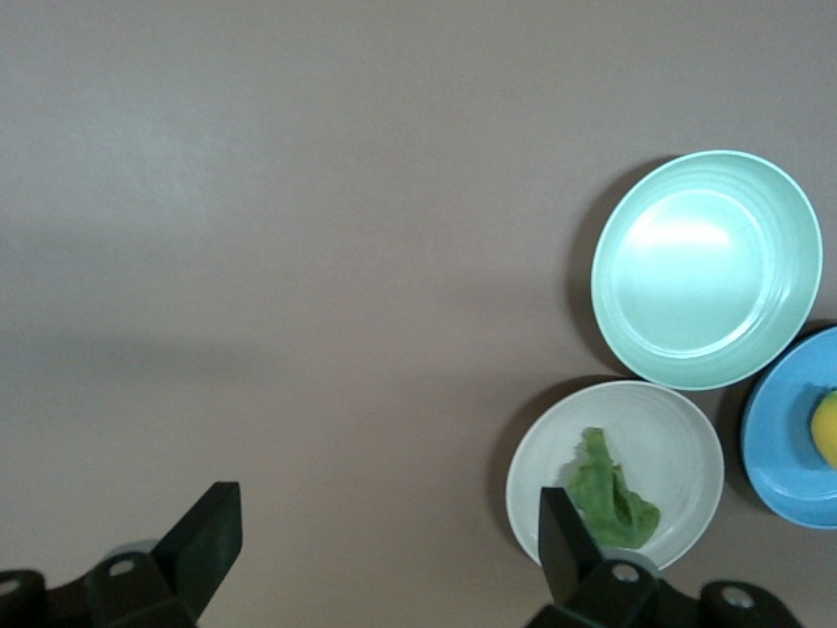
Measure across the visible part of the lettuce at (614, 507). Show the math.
Actual span ≈ 9.8 cm
Edges: (577, 453), (640, 544)
Span in the image = √((640 - 577)² + (544 - 453)²) = 111 px
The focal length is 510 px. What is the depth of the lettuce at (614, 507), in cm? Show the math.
Distance from the camera = focal length × actual span / span in the image = 510 × 9.8 / 111 = 45.0 cm
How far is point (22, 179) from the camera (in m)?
0.387
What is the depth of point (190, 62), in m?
0.380
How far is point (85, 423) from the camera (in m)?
0.427
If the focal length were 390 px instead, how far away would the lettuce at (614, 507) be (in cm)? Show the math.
Distance from the camera = focal length × actual span / span in the image = 390 × 9.8 / 111 = 34.4 cm
